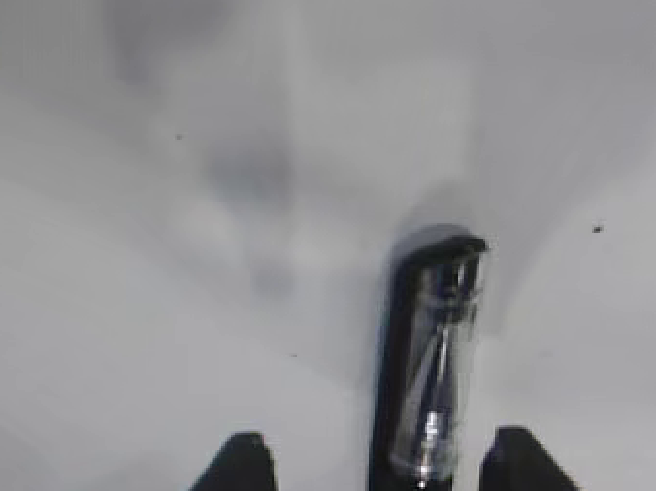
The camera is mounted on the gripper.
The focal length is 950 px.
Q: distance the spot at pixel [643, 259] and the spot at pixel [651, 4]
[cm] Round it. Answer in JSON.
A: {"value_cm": 4}
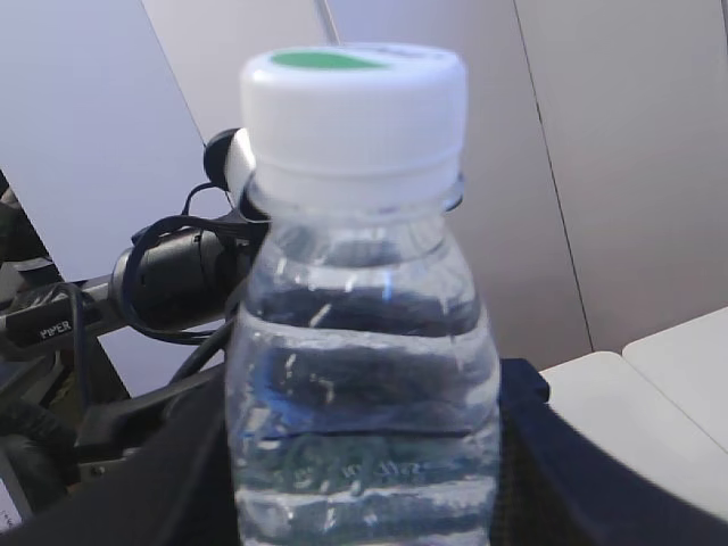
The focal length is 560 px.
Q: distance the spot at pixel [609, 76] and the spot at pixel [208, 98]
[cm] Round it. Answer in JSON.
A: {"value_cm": 78}
